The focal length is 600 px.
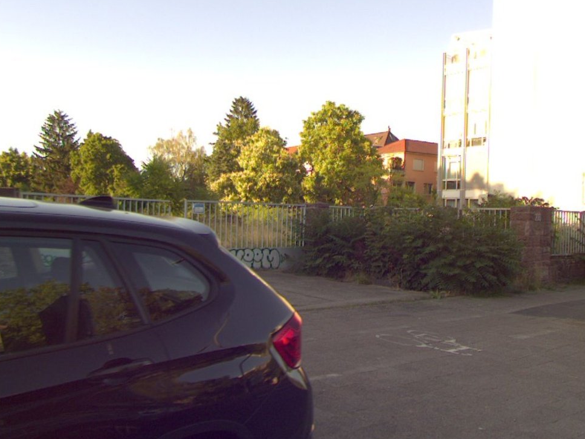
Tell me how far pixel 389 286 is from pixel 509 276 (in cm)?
276

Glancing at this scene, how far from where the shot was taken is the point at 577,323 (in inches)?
354

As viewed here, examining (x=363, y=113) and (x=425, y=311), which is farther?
(x=363, y=113)

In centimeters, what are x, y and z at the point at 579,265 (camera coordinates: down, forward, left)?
(110, 1491, -710)

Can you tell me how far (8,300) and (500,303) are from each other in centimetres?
932

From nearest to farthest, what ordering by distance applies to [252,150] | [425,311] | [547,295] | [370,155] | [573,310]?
[425,311], [573,310], [547,295], [370,155], [252,150]

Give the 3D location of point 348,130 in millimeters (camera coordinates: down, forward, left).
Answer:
(-9197, 64926, -6054)

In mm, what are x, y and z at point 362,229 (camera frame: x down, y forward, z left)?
(227, 14265, -1678)

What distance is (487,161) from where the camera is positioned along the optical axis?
52.0 m

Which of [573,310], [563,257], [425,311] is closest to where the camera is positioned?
[425,311]

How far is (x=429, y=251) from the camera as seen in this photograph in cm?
1195

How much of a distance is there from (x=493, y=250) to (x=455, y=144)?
149 feet

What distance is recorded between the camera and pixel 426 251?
1195 centimetres

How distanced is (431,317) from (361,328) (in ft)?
4.88

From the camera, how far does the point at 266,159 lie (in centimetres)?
7161

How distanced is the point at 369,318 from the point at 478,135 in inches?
2089

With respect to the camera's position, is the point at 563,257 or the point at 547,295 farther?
the point at 563,257

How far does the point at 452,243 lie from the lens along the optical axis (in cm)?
1178

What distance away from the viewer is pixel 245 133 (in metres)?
78.4

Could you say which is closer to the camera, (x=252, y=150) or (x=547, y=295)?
(x=547, y=295)

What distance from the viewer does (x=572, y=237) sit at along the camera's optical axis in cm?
1511

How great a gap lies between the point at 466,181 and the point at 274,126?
92.0ft

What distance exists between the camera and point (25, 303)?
277cm
